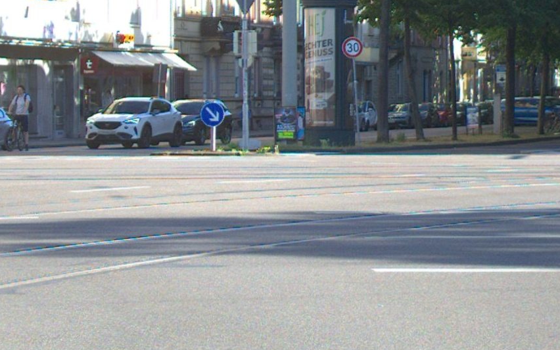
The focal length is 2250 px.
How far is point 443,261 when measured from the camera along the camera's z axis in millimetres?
17856

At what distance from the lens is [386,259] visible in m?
18.0

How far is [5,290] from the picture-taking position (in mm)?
15055

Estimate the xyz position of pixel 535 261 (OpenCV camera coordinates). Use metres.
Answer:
(2.05, 0.69, 18.11)

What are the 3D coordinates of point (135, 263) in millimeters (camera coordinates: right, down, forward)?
(-1110, 680, 17385)

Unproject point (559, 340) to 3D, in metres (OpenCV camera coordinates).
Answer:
(1.59, 0.94, 12.86)

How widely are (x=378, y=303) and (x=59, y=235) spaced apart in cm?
609

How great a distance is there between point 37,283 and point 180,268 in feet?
5.90

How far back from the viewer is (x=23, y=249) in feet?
61.9

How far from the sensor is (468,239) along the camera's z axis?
1996cm

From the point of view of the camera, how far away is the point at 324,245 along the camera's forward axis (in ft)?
62.6

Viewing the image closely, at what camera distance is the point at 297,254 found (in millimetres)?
18368

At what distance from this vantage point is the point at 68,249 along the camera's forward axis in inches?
749

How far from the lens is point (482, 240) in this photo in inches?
792
